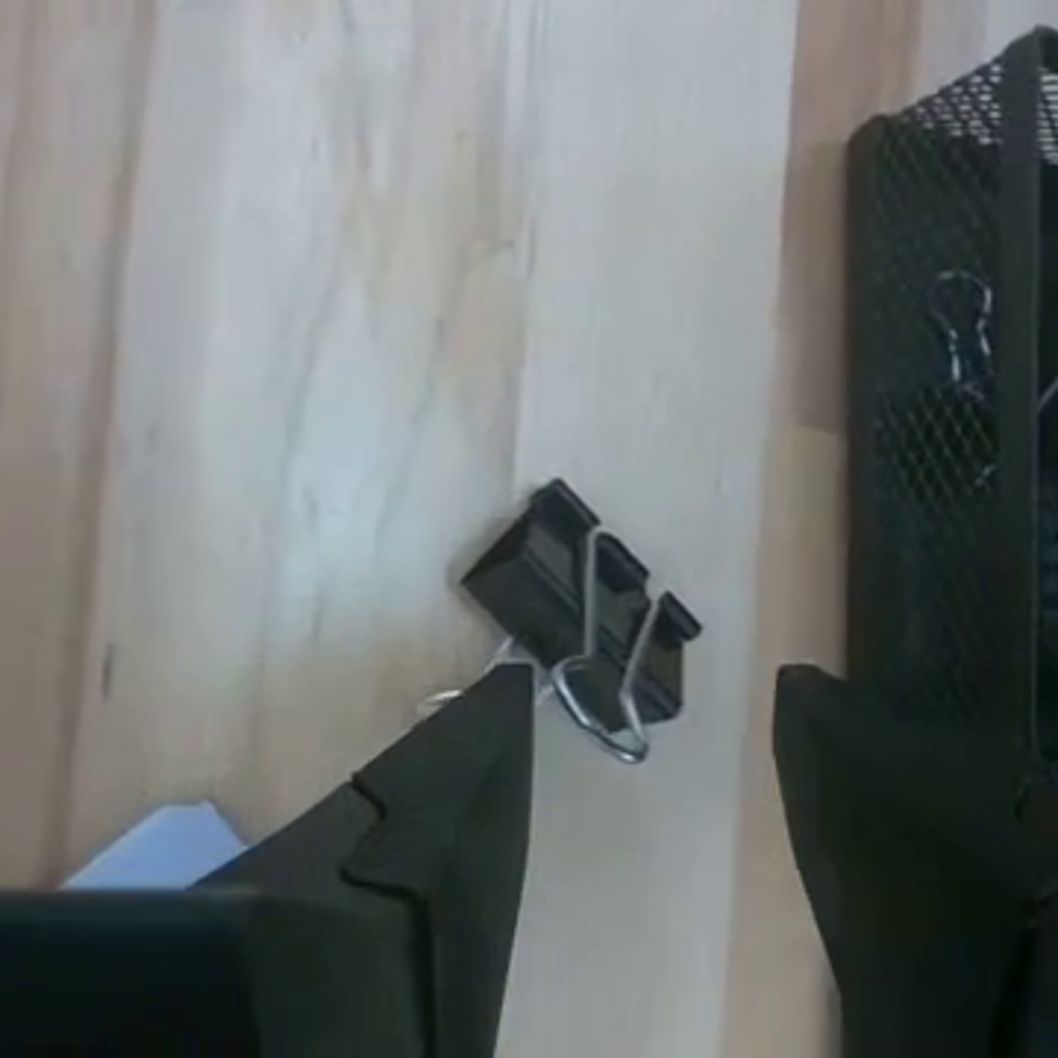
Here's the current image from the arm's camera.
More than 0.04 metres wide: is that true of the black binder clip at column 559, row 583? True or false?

false

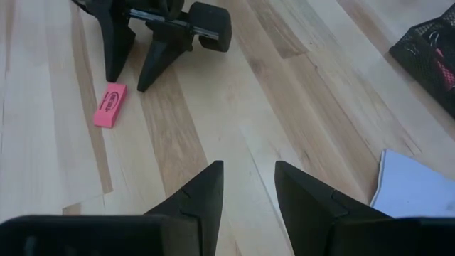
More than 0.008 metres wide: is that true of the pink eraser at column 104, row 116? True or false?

true

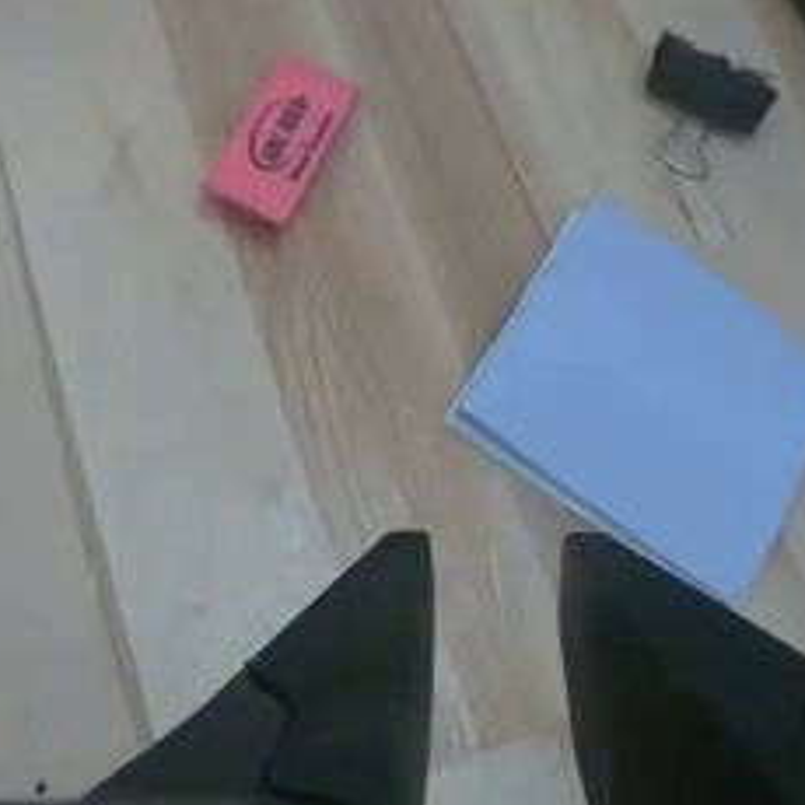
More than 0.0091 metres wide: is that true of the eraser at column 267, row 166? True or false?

true

